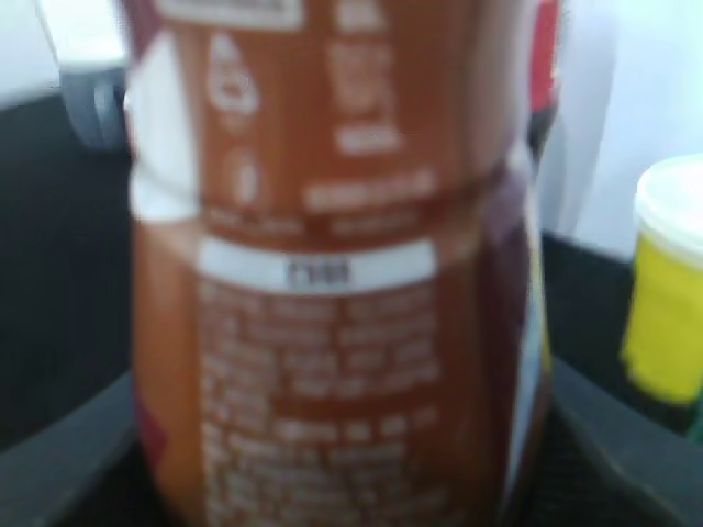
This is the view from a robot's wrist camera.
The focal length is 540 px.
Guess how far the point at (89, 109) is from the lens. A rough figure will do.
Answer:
46 cm
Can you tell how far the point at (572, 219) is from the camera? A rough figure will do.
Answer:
35 cm
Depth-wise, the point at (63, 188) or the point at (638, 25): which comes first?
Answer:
the point at (638, 25)
